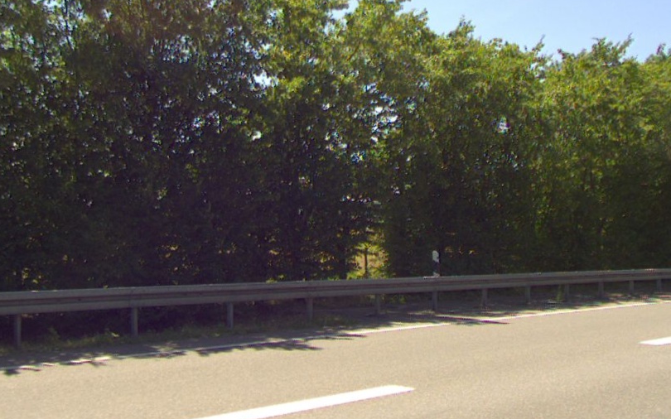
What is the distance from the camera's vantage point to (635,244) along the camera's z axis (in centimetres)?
3216

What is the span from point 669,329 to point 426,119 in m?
9.12

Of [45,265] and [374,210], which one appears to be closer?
[45,265]

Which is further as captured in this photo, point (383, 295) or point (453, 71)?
point (453, 71)

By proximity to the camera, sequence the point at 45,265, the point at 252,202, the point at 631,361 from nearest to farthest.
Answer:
1. the point at 631,361
2. the point at 45,265
3. the point at 252,202

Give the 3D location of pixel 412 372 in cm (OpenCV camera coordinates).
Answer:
(85, 177, 945)

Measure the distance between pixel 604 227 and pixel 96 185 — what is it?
22944mm

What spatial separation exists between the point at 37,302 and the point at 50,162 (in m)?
4.85

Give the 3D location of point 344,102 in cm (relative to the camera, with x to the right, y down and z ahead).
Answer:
(15, -233, 1892)

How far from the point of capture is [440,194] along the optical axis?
23021 millimetres

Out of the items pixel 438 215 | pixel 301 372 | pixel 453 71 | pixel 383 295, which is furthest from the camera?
pixel 438 215

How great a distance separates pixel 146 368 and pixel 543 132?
1934 cm

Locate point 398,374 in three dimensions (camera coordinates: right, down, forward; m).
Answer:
(0.66, 1.75, 9.19)

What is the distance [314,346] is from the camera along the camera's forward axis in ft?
37.7

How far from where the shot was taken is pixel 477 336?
13197mm

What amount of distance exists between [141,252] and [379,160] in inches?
280

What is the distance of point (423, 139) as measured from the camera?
20976 millimetres

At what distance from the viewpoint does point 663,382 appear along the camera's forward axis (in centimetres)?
924

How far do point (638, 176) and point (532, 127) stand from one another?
6976 millimetres

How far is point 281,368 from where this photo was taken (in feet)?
31.0

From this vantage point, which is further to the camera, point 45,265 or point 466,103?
point 466,103

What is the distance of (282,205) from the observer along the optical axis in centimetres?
1776

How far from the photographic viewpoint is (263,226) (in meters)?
18.1
